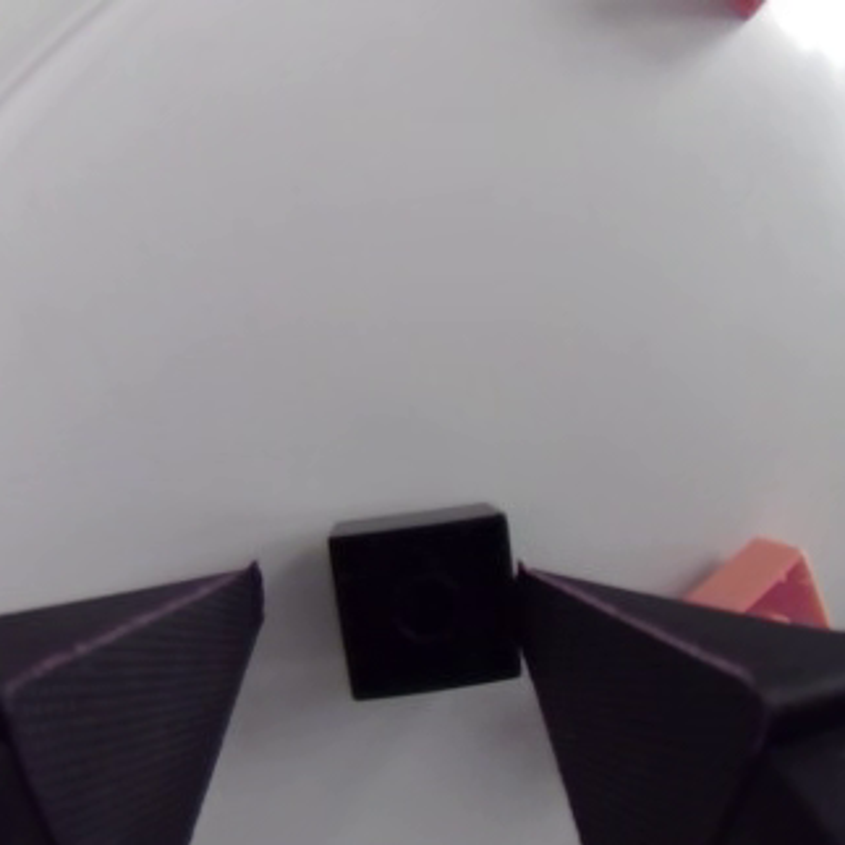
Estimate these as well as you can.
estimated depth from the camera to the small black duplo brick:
4 inches
